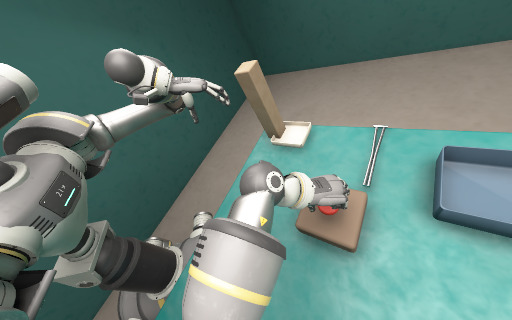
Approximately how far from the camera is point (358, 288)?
38.3 cm

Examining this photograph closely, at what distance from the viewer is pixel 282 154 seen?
2.246 feet

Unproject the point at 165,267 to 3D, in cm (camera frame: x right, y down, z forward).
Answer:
(-34.6, 41.2, 70.9)

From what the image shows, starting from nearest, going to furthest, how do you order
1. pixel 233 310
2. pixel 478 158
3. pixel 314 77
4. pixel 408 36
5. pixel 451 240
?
pixel 233 310 → pixel 451 240 → pixel 478 158 → pixel 408 36 → pixel 314 77

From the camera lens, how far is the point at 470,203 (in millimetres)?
385

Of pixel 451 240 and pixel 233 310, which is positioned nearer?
pixel 233 310

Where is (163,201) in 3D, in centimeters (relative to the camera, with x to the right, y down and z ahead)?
(-90.5, 40.6, 181.2)

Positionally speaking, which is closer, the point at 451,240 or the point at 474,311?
the point at 474,311

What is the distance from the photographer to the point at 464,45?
1536 mm

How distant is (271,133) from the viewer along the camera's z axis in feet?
2.40

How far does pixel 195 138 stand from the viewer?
1997 millimetres

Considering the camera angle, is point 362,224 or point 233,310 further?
point 362,224

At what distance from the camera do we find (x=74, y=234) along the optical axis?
1.428 feet

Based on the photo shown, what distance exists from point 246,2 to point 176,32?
35.62 inches

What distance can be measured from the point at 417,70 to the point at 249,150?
1.64 m

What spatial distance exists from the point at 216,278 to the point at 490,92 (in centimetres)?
200.0

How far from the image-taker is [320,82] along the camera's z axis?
2.07m

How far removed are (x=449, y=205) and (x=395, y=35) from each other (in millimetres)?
1972

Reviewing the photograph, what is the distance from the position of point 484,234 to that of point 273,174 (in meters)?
0.44

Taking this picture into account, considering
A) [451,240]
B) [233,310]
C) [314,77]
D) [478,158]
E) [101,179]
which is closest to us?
[233,310]

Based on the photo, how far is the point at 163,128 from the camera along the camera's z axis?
1.71 meters

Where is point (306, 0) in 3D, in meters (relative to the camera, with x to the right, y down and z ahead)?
(0.482, -1.522, 1.768)

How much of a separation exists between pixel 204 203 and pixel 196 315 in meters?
1.62
